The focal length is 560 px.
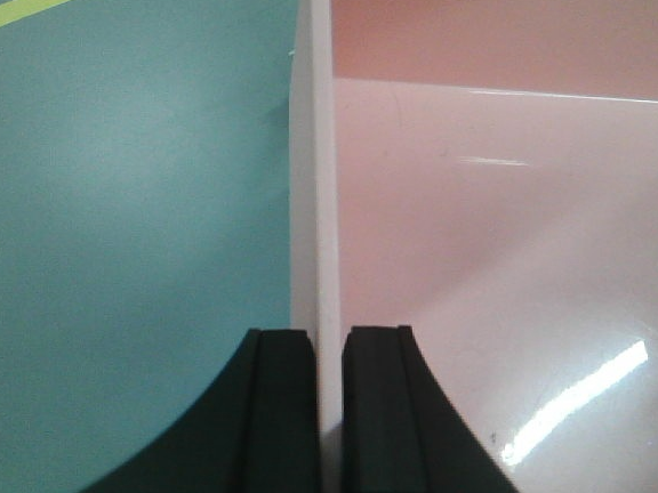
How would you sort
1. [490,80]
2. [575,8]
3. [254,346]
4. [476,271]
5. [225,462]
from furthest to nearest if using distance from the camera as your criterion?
[490,80] > [476,271] > [575,8] > [254,346] > [225,462]

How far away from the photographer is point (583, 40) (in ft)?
0.747

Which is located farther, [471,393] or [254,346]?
[471,393]

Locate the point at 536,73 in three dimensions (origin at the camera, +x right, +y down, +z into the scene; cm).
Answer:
(10.7, -8.9, 29.0)

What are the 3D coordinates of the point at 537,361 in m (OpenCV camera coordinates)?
(0.081, 0.045, 0.225)

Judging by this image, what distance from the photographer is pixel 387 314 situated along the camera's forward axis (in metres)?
0.237

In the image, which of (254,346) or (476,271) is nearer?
(254,346)

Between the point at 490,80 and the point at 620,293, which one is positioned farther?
the point at 490,80

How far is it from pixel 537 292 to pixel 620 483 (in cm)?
7.5

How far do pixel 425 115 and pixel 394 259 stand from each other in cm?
8.9

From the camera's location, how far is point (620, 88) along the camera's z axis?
316mm

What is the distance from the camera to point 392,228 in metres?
0.246

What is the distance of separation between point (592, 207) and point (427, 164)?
3.16 inches

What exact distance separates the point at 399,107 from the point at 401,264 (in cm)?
9.2

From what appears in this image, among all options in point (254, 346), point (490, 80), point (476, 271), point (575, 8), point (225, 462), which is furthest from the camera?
point (490, 80)

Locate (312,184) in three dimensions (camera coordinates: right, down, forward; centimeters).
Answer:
(-0.4, -1.4, 12.6)

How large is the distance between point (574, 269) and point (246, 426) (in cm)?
20.4

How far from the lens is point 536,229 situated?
0.255 metres

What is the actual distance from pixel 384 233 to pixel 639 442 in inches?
4.92

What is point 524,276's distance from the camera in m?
0.244

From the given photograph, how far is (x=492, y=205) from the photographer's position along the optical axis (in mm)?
258

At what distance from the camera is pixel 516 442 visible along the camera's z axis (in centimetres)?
21.2

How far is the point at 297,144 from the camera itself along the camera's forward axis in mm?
187
